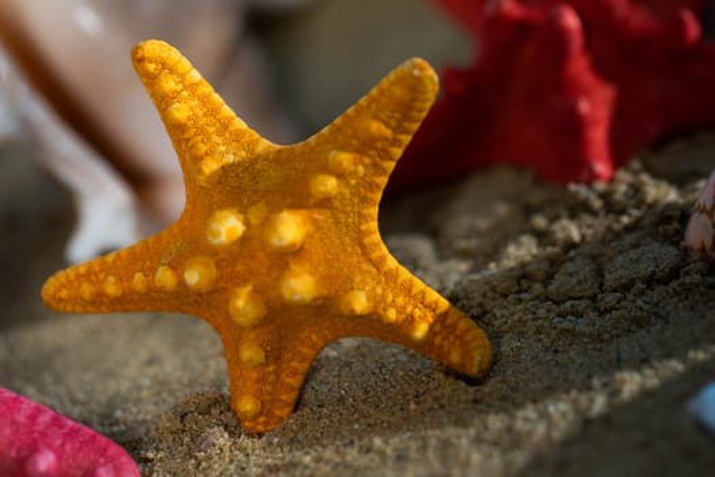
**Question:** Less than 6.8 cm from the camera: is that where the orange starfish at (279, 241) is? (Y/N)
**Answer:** N

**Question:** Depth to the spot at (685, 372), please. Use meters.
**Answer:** 0.158 m, roughly.

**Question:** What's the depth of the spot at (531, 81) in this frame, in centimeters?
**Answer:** About 22.3 cm from the camera.

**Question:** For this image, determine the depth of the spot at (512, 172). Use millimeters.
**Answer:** Somewhere near 234 mm.

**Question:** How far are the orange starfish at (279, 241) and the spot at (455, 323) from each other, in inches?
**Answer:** Approximately 1.2 in.

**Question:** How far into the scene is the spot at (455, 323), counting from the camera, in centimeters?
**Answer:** It's about 17.0 cm away.

